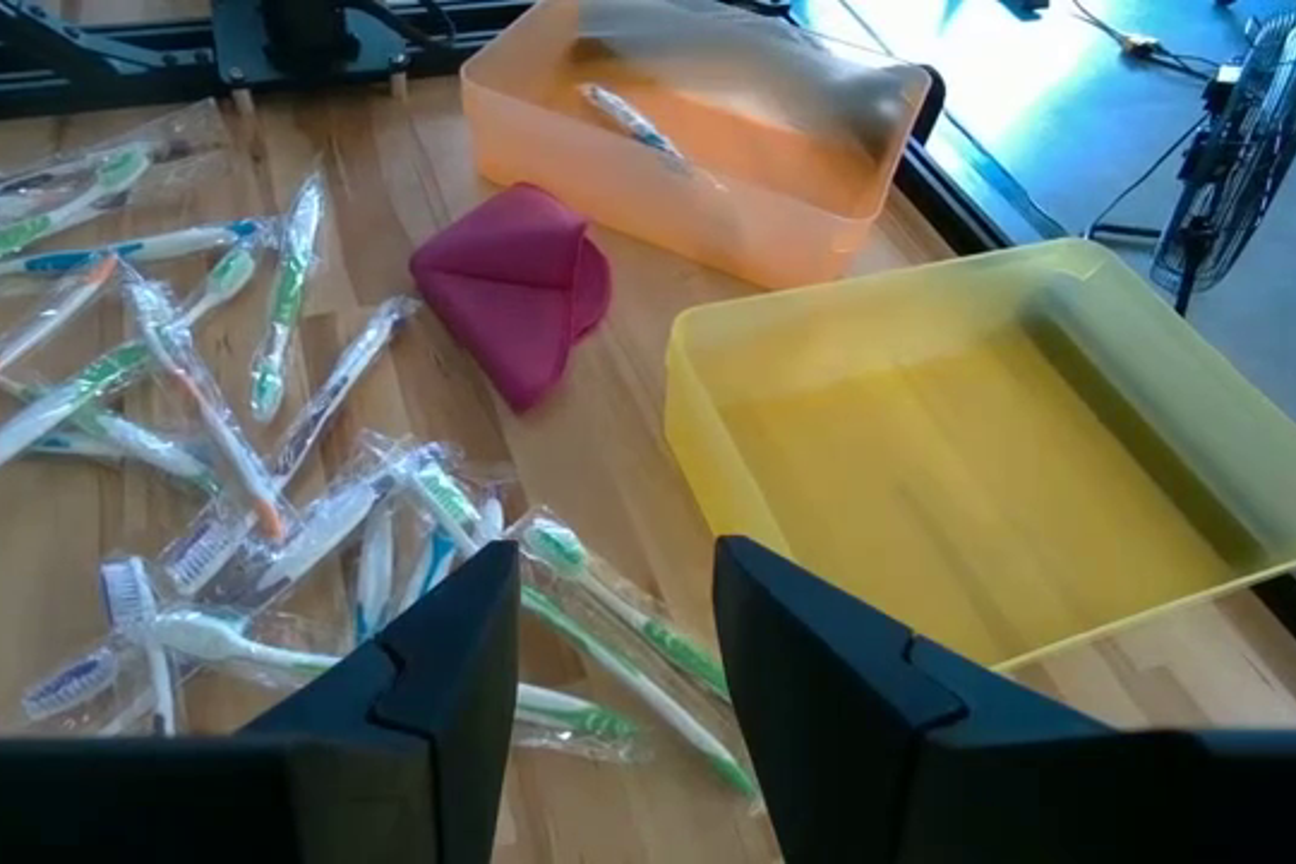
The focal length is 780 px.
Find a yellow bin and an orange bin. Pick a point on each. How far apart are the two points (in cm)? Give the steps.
Yellow bin: at (968, 428), depth ≈ 40.3 cm
Orange bin: at (783, 106), depth ≈ 55.4 cm
Offset in the image plane ≈ 23.7 cm
Depth offset = 55.4 − 40.3 = 15.1 cm
Total distance = √(offset in the image plane² + depth offset²) = √(23.7² + 15.1²) = 28.1 cm
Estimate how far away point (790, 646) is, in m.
0.078
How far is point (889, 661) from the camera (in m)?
0.068
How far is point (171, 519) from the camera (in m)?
0.338
